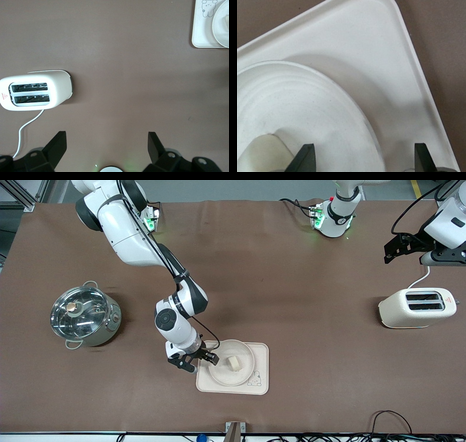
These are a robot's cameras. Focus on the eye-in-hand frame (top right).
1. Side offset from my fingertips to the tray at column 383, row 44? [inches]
Roughly 0.6 in to the right.
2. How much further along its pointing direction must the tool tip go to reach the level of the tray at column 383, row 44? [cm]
That'd be 3.4 cm.
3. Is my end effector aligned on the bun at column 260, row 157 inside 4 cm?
No.
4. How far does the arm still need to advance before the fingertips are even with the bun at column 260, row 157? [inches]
Looks like 0.9 in.
